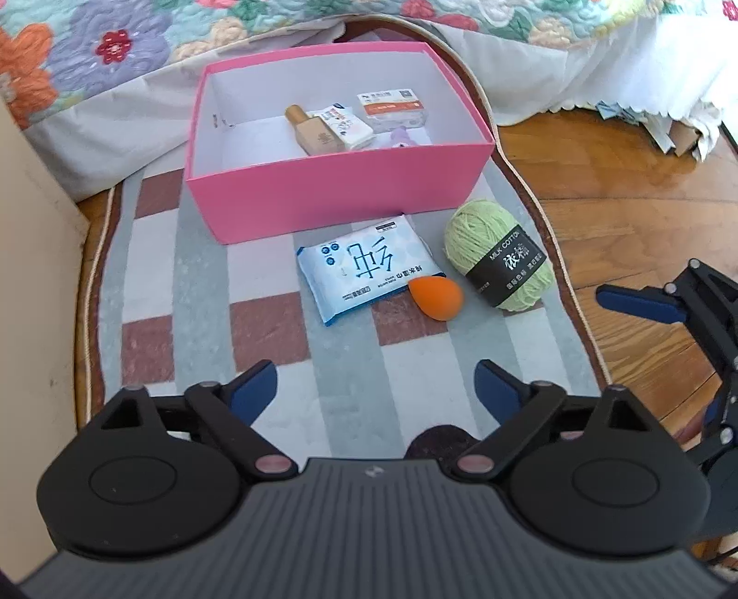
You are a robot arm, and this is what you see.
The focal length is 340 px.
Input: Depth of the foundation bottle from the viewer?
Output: 14.6 inches
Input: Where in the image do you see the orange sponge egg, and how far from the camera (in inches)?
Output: column 436, row 297, 11.9 inches
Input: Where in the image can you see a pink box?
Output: column 342, row 194
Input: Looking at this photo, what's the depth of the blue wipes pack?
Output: 12.7 inches
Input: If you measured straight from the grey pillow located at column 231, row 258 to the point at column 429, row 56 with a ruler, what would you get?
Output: grey pillow not visible
